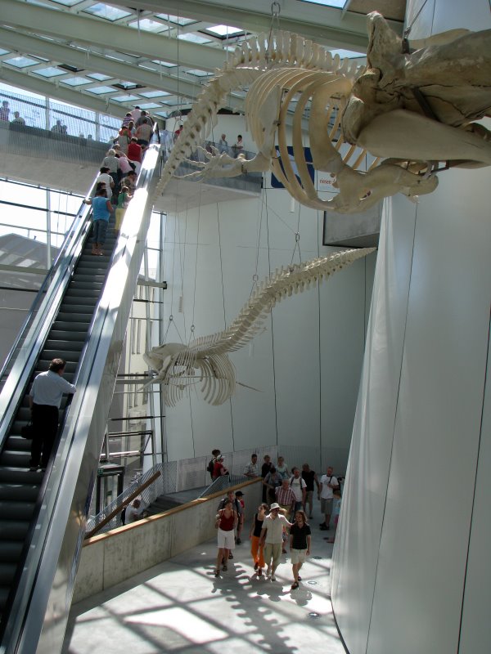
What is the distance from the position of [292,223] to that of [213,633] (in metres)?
13.8

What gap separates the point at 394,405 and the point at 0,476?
13.9ft

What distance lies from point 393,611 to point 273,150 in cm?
462

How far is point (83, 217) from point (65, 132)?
6.82 metres

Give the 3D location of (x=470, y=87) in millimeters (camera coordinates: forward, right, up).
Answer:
(3182, 1139, 1214)

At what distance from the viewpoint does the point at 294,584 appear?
32.2ft

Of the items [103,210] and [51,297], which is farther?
[103,210]

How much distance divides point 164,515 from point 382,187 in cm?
837

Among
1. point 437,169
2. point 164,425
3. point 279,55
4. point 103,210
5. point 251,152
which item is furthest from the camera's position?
point 164,425

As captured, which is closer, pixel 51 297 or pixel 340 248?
pixel 51 297

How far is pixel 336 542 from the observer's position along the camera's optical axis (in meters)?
9.95

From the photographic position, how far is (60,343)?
8.36 metres

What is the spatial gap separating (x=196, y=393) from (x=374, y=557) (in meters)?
12.7

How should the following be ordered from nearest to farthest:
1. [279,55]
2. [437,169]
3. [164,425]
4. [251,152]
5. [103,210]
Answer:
1. [437,169]
2. [279,55]
3. [103,210]
4. [251,152]
5. [164,425]

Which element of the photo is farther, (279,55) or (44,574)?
(279,55)

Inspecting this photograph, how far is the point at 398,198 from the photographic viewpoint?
8023 mm

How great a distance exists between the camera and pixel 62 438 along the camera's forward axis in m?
5.66

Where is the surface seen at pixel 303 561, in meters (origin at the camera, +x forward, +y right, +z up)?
(9.82, 0.90, -3.67)

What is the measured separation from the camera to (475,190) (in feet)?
17.9

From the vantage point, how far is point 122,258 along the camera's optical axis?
9.05 m

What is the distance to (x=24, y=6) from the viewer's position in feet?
48.9

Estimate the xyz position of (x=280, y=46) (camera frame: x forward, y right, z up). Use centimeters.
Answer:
(634, 35, 284)

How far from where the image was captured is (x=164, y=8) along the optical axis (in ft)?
40.6
